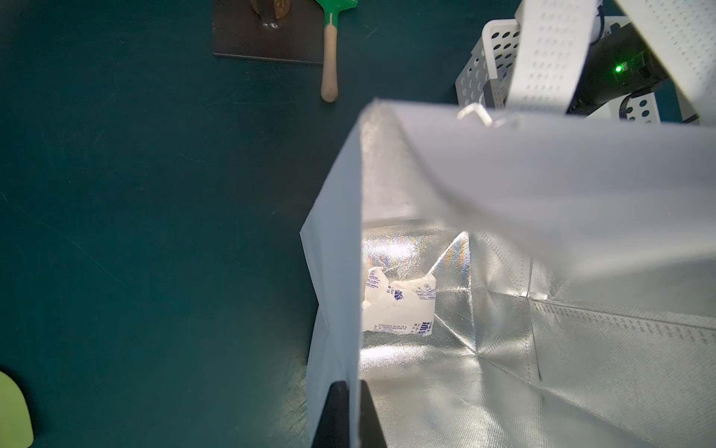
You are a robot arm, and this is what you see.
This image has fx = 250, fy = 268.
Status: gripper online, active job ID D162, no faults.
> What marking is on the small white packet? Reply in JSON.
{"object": "small white packet", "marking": "blue printing"}
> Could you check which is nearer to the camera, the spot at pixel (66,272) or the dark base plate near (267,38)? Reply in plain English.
The spot at pixel (66,272), it seems.
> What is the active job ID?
D162
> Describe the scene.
An open bag with a shiny silver lining sits on a dark green surface, with a white packet with blue printing inside it. The dark gripper tips are at the bag's edge. Behind it are a white perforated basket, a dark device with a green light, and a green tool with a light wooden-looking handle beside a dark flat plate.
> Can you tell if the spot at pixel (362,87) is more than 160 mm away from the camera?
yes
